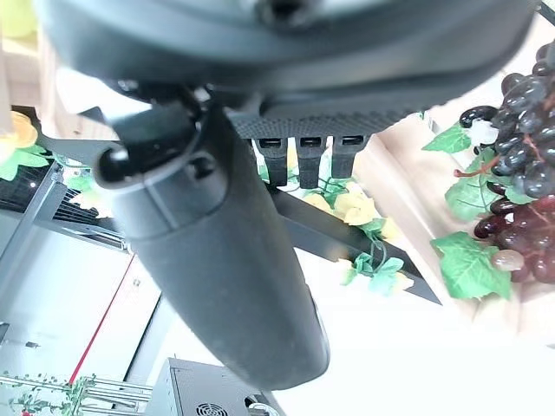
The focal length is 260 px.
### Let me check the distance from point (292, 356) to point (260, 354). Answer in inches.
0.4 inches

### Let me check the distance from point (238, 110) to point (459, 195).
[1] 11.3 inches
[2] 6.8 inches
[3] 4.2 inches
1

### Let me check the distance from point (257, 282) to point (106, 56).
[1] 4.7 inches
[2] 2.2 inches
2

